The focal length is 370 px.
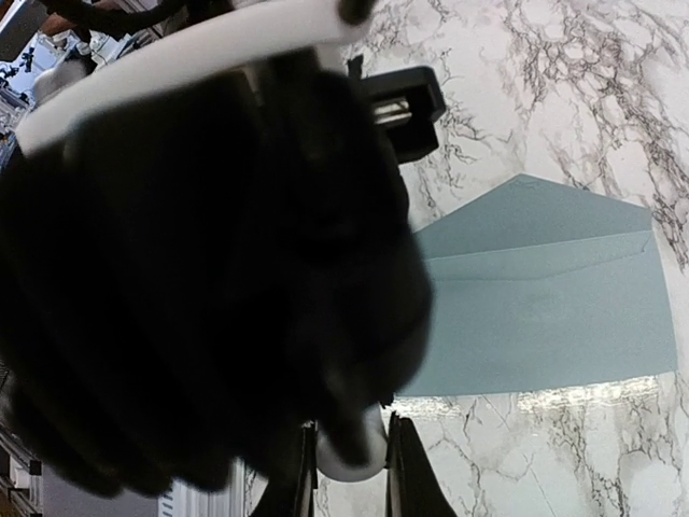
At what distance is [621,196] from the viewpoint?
0.241m

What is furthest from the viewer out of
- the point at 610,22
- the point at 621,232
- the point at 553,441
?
the point at 610,22

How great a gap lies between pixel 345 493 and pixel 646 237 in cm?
30.8

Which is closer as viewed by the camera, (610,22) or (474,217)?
(474,217)

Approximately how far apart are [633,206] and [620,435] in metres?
0.178

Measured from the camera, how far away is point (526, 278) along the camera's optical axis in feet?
0.843

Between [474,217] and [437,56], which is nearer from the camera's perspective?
[474,217]

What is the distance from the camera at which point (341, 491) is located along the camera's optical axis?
0.244 m

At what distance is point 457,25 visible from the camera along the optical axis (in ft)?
1.278

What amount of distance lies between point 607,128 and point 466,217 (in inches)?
6.78

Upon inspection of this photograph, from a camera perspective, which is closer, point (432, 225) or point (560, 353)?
point (560, 353)

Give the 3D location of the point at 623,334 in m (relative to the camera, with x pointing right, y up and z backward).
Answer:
(0.208, -0.057, -0.209)

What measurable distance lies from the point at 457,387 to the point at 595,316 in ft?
0.384

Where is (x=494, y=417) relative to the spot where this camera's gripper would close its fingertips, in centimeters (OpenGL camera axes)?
(11.2, -6.3, -13.8)

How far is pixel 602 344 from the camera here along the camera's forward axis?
21.4 centimetres

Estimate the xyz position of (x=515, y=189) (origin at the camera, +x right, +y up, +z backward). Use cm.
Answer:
(13.2, 4.9, -25.0)

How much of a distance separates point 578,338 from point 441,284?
0.116m

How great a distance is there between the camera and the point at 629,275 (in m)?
0.220

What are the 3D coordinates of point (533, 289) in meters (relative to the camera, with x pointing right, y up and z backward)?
(0.149, -0.025, -0.252)

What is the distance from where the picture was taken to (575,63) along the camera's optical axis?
11.82 inches

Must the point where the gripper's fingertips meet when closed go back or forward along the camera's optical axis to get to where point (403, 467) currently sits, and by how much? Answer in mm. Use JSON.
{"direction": "back", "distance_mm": 25}

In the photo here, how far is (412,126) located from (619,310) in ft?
0.763

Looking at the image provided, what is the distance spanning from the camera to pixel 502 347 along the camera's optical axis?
0.247 metres

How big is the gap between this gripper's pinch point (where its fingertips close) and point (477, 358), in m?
0.191

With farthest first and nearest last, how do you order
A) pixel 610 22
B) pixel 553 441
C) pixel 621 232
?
pixel 610 22
pixel 621 232
pixel 553 441

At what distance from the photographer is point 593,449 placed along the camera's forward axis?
190 mm

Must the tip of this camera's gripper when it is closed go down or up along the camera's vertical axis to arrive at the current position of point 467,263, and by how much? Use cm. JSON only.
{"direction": "up", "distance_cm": 4.6}
